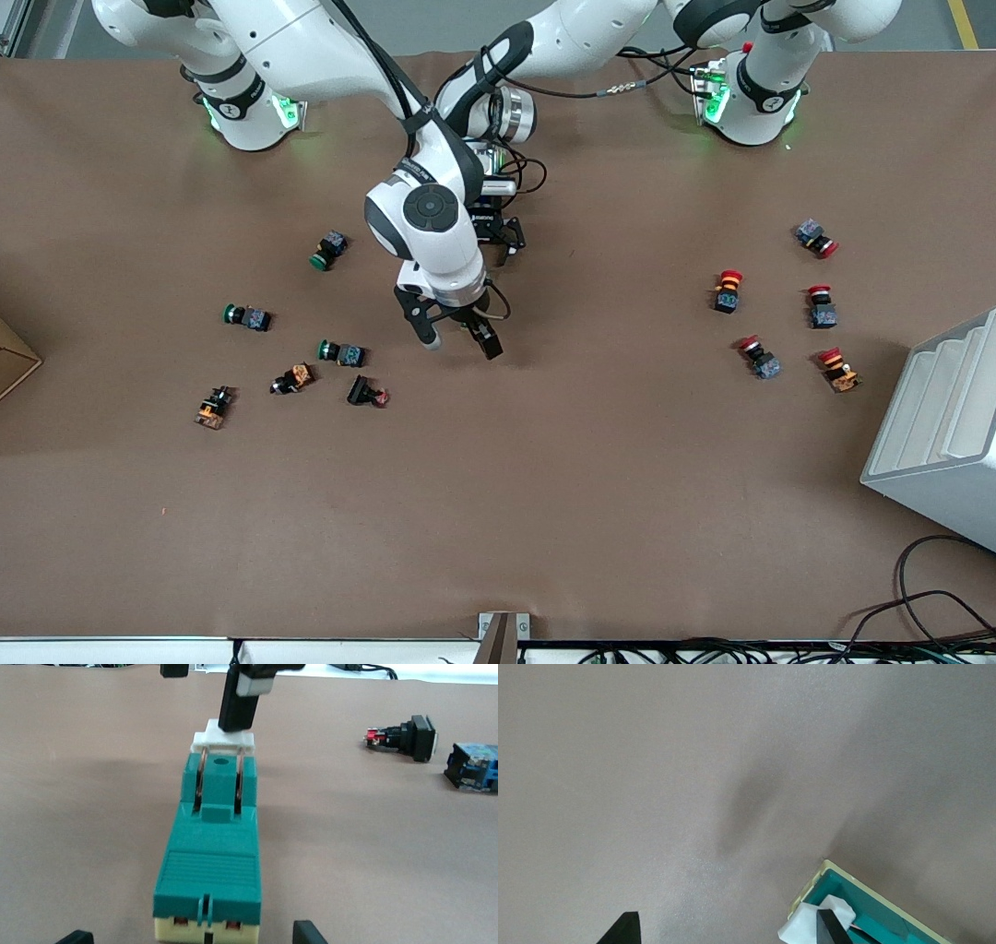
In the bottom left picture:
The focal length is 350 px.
[request] Check the distance from my fingertips to the white lever at pixel x=223, y=739. Report lengths in centimetres. Digits only.
[reply] 12.0
[request] If I'm looking through this camera, how far away is the dark green rectangular load switch at pixel x=211, y=858 in centimetres? Digits only.
[reply] 15.1
[request] As viewed from the wrist camera, by how much is the dark green rectangular load switch at pixel x=211, y=858 above or below the gripper's line in centimetres? Digits only. Count down as positive.
[reply] -4.1
